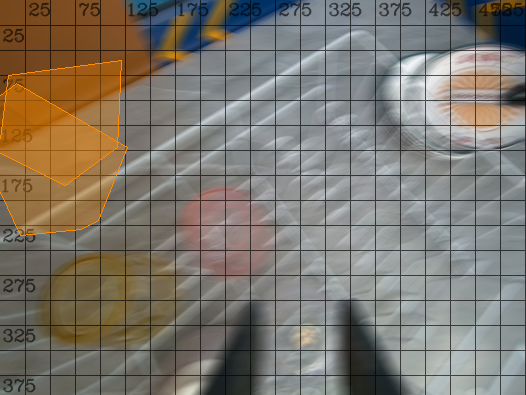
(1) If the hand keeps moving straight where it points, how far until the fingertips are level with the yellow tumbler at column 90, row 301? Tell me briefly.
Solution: 8.7 centimetres forward.
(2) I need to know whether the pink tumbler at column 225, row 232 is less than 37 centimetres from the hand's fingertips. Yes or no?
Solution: yes
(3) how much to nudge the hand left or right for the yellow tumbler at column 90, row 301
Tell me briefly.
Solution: Looks like 16.5 centimetres to the left.
